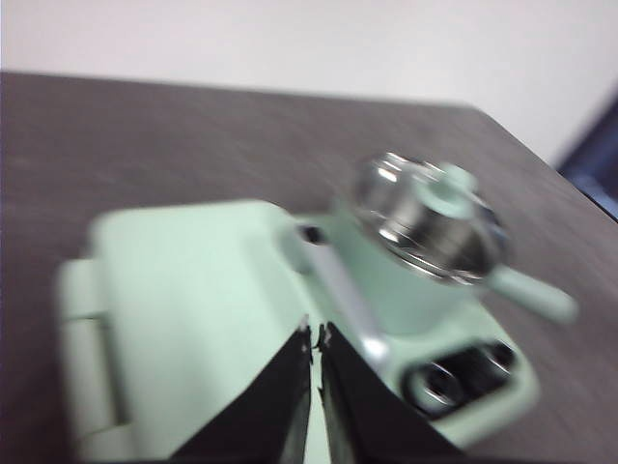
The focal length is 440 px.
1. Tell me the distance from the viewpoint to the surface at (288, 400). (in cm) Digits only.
8.3
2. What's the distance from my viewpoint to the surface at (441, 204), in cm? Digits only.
36.0
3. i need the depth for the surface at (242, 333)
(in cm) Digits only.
30.2
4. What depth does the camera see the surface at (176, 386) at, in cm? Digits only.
26.4
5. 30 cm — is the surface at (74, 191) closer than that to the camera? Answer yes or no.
no
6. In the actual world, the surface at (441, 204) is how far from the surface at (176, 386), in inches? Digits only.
9.4
